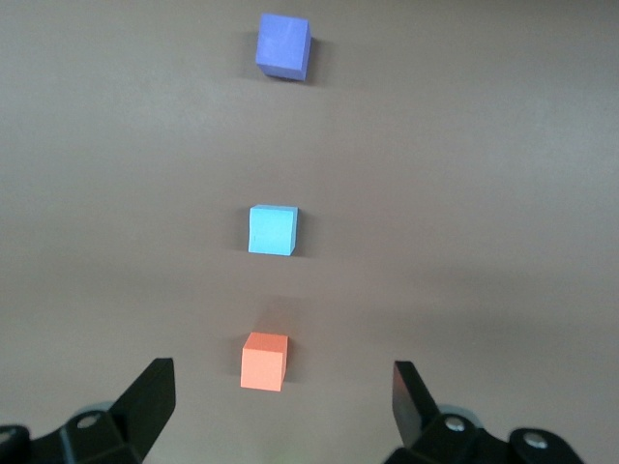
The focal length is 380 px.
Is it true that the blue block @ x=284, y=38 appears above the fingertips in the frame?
Yep.

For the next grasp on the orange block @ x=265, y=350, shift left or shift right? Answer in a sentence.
The side of the gripper that the orange block @ x=265, y=350 is on is the left.

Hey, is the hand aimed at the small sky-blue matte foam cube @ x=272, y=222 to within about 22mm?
nope

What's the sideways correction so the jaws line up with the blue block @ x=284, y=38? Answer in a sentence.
Compared with the fingertips, the blue block @ x=284, y=38 sits off to the side by 2.0cm left.

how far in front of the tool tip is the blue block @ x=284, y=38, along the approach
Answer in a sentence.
Looking down the gripper's axis, the fingertips are behind the blue block @ x=284, y=38 by 33.3cm.

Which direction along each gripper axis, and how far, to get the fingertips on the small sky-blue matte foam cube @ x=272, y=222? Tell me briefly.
It's 4.0cm left, 3.4cm up and 35.3cm forward.

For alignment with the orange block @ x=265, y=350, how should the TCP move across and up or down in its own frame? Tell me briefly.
Shift 5.4cm left and 15.7cm down.

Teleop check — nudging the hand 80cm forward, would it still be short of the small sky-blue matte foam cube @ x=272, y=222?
nope

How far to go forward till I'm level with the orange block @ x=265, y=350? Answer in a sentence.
In the pointing direction, the distance still to close between the jaws and the orange block @ x=265, y=350 is 37.3cm.

